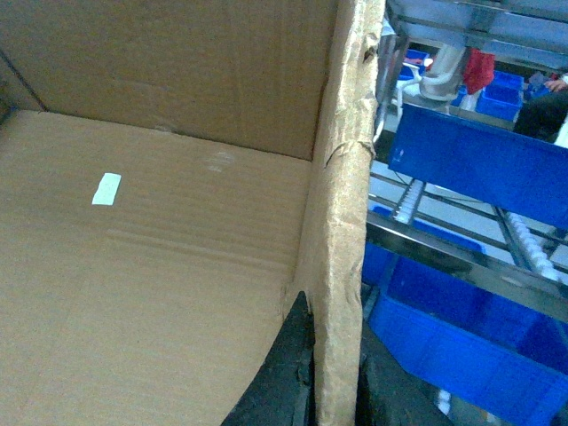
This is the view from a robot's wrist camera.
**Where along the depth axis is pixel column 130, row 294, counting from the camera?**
0.26 meters

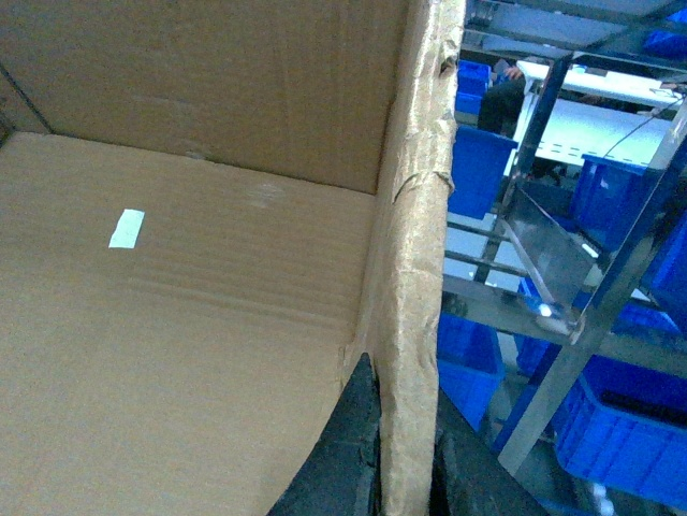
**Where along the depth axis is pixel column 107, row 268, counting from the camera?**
0.28 meters

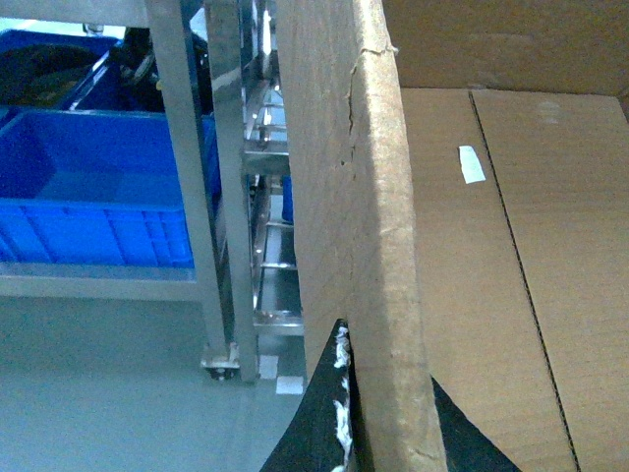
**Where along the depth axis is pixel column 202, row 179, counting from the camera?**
0.56 meters

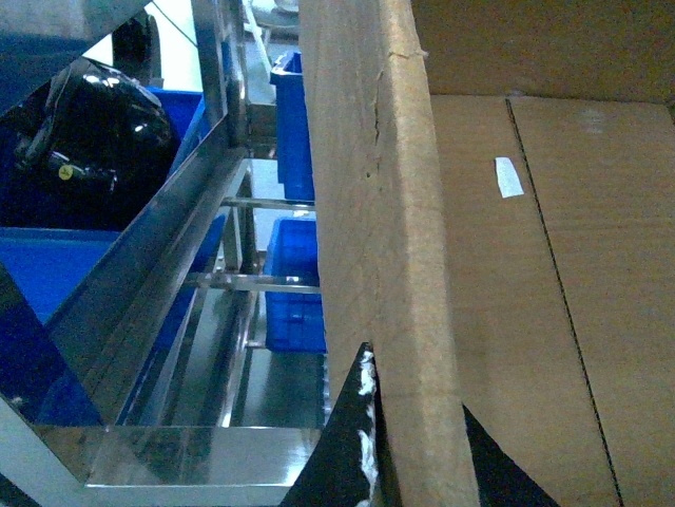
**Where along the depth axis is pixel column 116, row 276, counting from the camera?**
0.37 meters

